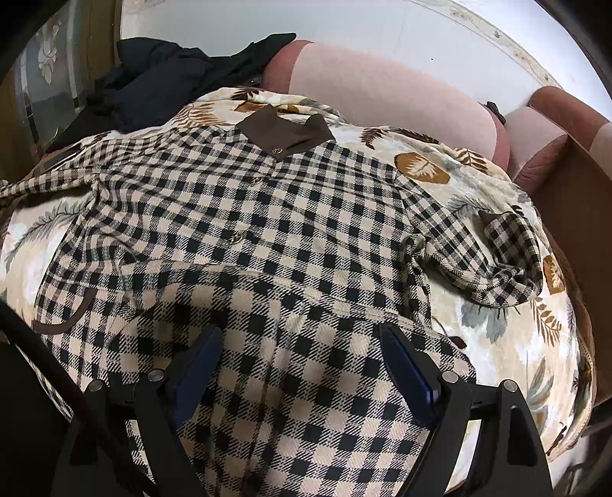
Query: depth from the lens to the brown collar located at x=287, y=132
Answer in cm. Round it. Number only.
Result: 36
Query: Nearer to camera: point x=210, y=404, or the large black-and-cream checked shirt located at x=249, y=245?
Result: point x=210, y=404
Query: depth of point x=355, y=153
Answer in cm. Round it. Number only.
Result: 34
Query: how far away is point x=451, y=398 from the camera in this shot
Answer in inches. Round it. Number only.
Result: 2
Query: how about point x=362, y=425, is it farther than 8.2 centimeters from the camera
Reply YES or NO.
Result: YES.
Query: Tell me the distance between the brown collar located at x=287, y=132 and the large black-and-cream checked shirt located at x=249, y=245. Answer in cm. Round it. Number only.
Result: 25
